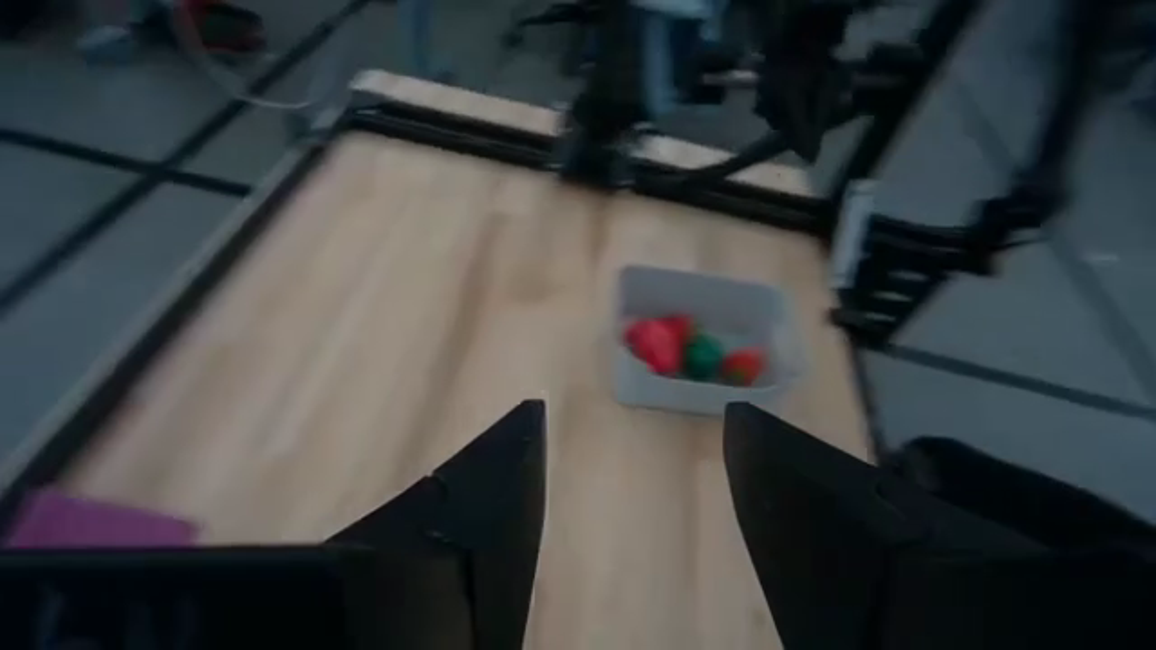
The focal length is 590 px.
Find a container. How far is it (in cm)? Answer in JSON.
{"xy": [741, 309], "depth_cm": 67.7}
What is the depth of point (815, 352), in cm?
72.4
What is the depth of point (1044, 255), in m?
2.774
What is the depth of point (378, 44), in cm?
286.0
